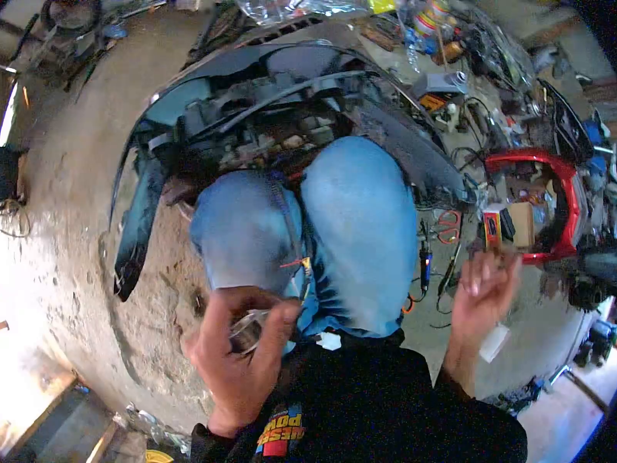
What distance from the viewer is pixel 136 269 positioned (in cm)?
18.1

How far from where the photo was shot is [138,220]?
18.2cm

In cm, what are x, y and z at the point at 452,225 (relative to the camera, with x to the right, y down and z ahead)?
(47.3, -2.0, 67.1)

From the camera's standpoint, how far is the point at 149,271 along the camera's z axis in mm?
647

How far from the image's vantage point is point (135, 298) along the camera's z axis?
66.4cm

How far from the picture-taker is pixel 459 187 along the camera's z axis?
2.127 feet

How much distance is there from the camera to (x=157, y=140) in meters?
0.158

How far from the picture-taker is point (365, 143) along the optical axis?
198 mm

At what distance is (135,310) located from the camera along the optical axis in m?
0.674

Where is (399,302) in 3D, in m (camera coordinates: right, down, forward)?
(0.118, 0.090, 0.281)

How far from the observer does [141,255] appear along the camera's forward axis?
183 mm
